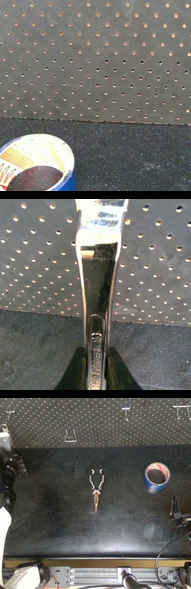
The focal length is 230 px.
Q1. Estimate the distance between the camera and the blue tape roll @ (34, 174). Roughly is fine.
A1. Close to 11 inches.

Q2. Need depth of point (53, 133) from the camera. Roughly is fine.
A2. Around 14 inches.

Q3. Less than 35 inches between the lens and point (46, 109)?
A3. Yes.

Q4. is point (104, 91) further away than 6 inches from cam
A4. Yes.

Q5. depth from camera for point (132, 118)
Roughly is fine.
A5. It's 15 inches away.

Q6. what is distance of point (142, 98) to the camera
Roughly is fine.
A6. Estimated at 14 inches.

